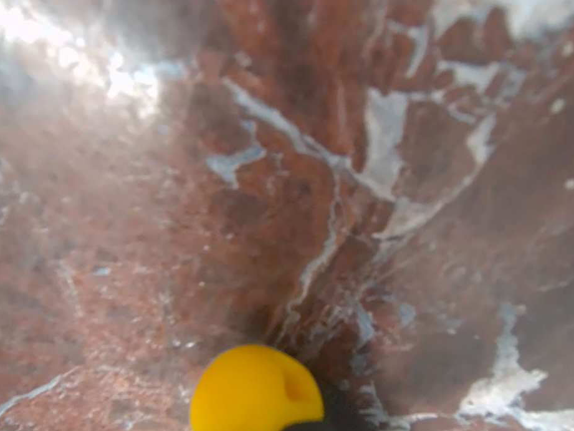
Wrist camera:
Operator: Depth of the screwdriver @ (257, 408) from the viewer?
1) 13.7 cm
2) 7.9 cm
3) 4.6 cm
4) 2.7 cm
Robot: 2
Operator: Any idea how far the screwdriver @ (257, 408) is from the spot at pixel (37, 169)?
1) 10.0 cm
2) 5.4 cm
Robot: 2
Operator: how far apart the spot at pixel (548, 259) and the spot at pixel (247, 284)
1) 3.7 cm
2) 9.2 cm
3) 14.5 cm
4) 5.8 cm
Robot: 4
Operator: How much distance separates the camera from the spot at pixel (57, 174)?
1) 11.3 cm
2) 4.2 cm
3) 6.9 cm
Robot: 3
Operator: Which object, the spot at pixel (164, 138) or the spot at pixel (137, 392), has more distance to the camera?
1) the spot at pixel (137, 392)
2) the spot at pixel (164, 138)
Robot: 1
Operator: Range to the spot at pixel (37, 169)?
1) 3.1 cm
2) 4.6 cm
3) 2.1 cm
4) 6.8 cm
Robot: 4
Operator: the depth at the spot at pixel (86, 419)?
1) 2.5 cm
2) 11.2 cm
3) 1.2 cm
4) 5.3 cm
Robot: 2
Operator: Between the spot at pixel (137, 392) and the spot at pixel (57, 174), how far is it?
1) 4.0 cm
2) 5.9 cm
Robot: 2
